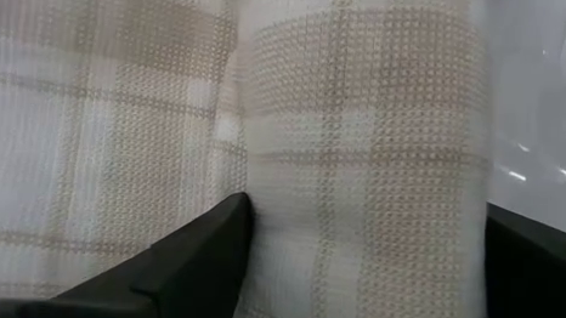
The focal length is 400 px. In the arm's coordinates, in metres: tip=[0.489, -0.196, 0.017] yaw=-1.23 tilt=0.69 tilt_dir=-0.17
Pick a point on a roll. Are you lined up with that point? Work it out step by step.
Roll: pixel (371, 172)
Going straight down, the gripper lands at: (349, 219)
Error right in the picture: about -0.010 m, ignoring height (the point only appears right of the landing spot because of the viewpoint)
Error up in the picture: about 0.008 m
Picture right, in the arm's axes = (cos(yaw), sin(yaw)) = (cos(-1.23), sin(-1.23)) = (0.334, -0.942)
Picture up, in the arm's axes = (-sin(yaw), cos(yaw)) = (0.942, 0.334)
Move = error right * picture right + error up * picture up = -0.010 * (0.334, -0.942) + 0.008 * (0.942, 0.334) = (0.004, 0.012) m
New position = tip + move = (0.489, -0.196) + (0.004, 0.012) = (0.493, -0.184) m
Length of the move = sqrt(0.004^2 + 0.012^2) = 0.013 m
Lined up (within 0.02 m)? 0.013 < 0.02, so yes
